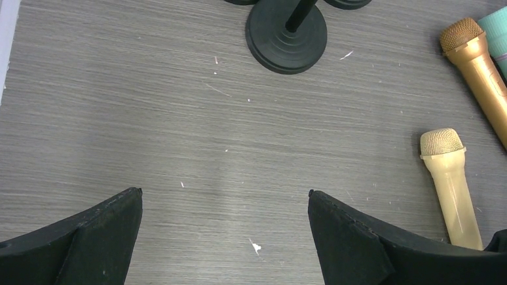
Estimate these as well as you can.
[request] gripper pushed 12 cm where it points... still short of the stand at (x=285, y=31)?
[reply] yep
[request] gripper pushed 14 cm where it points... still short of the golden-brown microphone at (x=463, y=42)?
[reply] yep
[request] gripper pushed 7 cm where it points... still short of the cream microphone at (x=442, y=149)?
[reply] yep
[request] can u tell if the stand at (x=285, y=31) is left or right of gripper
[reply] Compared with the jaws, the stand at (x=285, y=31) is off to the right.
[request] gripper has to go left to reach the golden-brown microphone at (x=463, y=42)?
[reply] nope
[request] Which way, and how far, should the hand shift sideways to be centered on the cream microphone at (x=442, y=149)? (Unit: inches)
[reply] For the fingers to line up with the cream microphone at (x=442, y=149), the hand should shift 11.1 in to the right.
